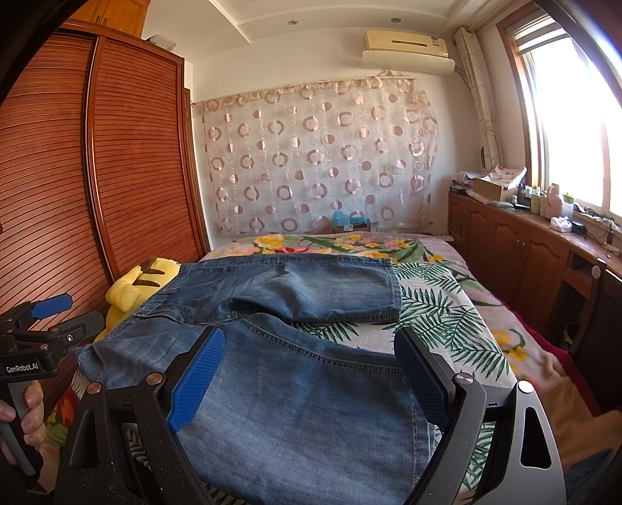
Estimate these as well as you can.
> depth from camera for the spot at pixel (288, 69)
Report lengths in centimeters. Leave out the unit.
169.2
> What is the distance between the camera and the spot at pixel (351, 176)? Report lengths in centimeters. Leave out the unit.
198.8
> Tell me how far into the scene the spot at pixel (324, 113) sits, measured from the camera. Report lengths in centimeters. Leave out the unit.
181.6
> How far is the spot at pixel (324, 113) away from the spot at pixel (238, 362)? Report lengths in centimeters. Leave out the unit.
215.4
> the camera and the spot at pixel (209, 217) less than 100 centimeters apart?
Nope
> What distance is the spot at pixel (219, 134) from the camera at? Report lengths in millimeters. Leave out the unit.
1982
